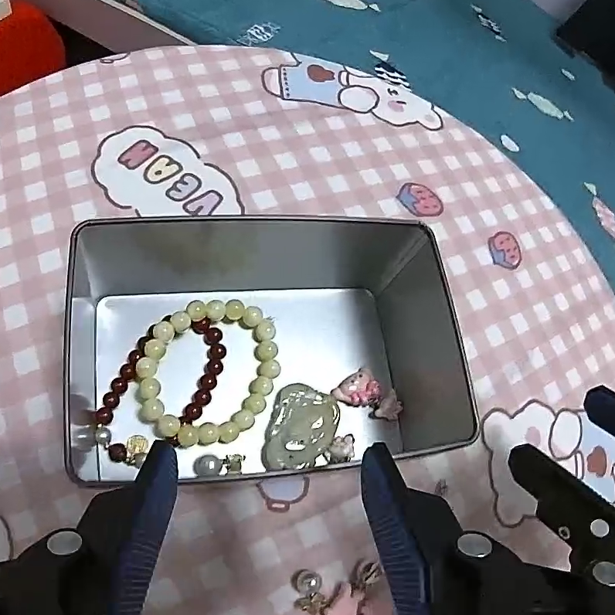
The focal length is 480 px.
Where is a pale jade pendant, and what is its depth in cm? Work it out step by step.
Position in the image: (299, 427)
Edge pixels: (291, 470), (312, 388)
Size in pixels = √((312 − 291)² + (470 − 388)²) = 85 px
Actual size ≈ 3.9 cm
Depth = focal length × actual size / size in pixels = 480 × 3.9 / 85 = 22.0 cm
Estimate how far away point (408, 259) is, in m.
0.20
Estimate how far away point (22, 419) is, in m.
0.19
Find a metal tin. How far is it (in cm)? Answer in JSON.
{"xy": [453, 362], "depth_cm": 17.2}
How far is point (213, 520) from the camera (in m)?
0.19
